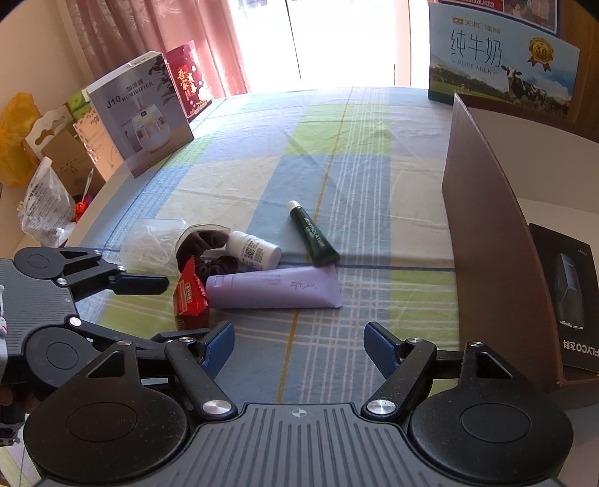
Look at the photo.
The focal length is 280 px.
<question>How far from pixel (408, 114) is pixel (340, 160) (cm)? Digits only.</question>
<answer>17.8</answer>
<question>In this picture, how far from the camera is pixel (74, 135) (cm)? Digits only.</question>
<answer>71.1</answer>
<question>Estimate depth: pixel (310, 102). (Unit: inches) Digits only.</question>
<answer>18.0</answer>
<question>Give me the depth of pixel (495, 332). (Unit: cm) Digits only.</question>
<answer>11.9</answer>
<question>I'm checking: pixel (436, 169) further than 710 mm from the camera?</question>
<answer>No</answer>
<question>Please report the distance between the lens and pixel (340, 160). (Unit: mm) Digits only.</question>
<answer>331</answer>
